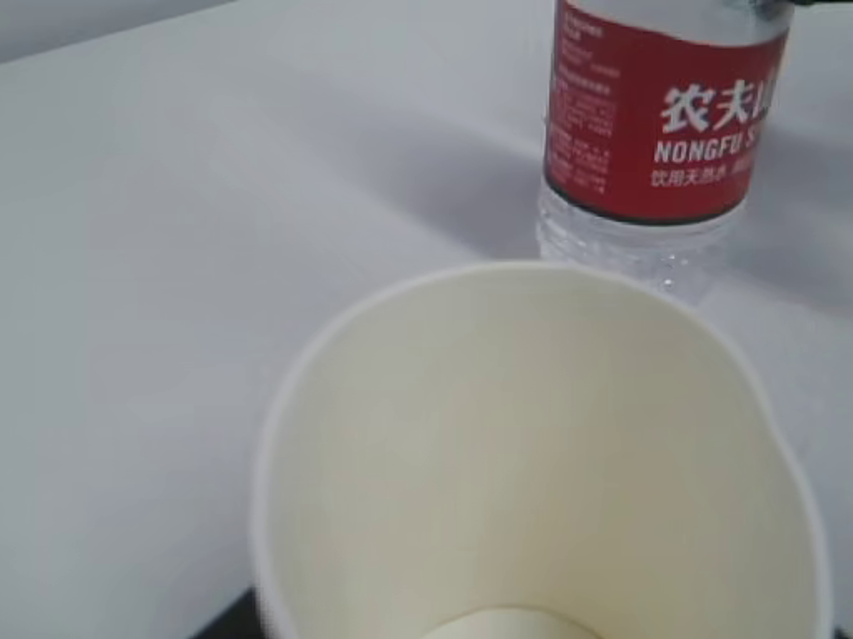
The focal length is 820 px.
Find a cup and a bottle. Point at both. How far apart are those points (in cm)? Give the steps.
Cup: at (541, 571), depth ≈ 15.2 cm
Bottle: at (660, 82), depth ≈ 21.4 cm
Difference across the image ≈ 11.7 cm
Depth difference = 21.4 - 15.2 = 6.2 cm
Straight-line distance = √(difference across the image² + depth difference²) = √(11.7² + 6.2²) = 13.2 cm
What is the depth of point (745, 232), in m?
0.305
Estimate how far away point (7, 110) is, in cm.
35.3
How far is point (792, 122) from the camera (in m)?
0.385
